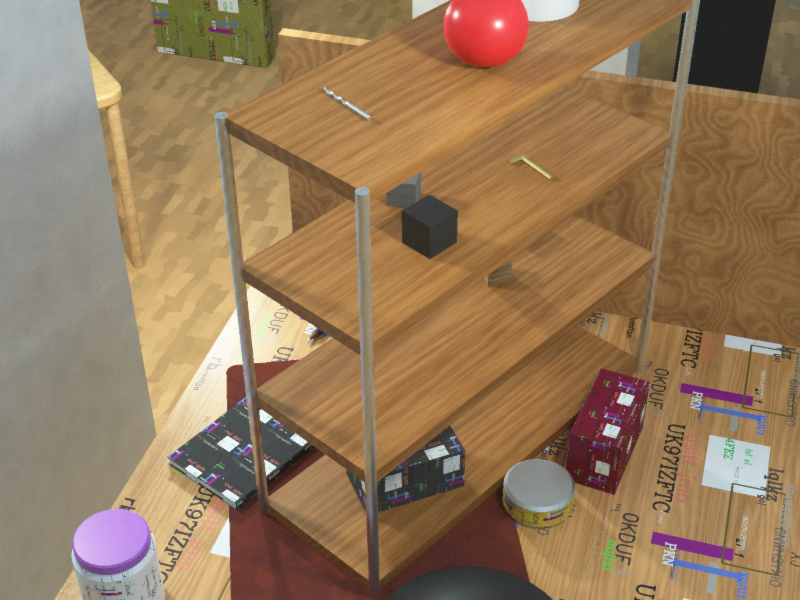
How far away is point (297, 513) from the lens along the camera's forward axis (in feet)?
5.00

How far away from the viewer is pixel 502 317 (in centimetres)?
152.5

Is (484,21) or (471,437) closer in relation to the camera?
(484,21)

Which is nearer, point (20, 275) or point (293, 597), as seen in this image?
point (293, 597)

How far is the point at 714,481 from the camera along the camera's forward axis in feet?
5.19

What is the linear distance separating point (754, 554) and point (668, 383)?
11.65 inches

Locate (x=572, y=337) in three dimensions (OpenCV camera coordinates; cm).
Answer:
(23.7, 5.1, 176.7)

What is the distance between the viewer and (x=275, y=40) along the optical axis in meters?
3.81

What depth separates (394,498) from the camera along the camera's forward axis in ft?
4.98

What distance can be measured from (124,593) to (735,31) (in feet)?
6.73

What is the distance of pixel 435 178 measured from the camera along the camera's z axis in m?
1.44

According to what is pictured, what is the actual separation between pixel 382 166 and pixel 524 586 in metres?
0.55

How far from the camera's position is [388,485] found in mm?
1501

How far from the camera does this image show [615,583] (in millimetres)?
1463

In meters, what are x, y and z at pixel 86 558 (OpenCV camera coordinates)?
(-0.329, 0.271, 1.353)

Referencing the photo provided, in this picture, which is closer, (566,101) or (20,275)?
(566,101)

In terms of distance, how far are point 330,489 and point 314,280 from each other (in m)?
0.36
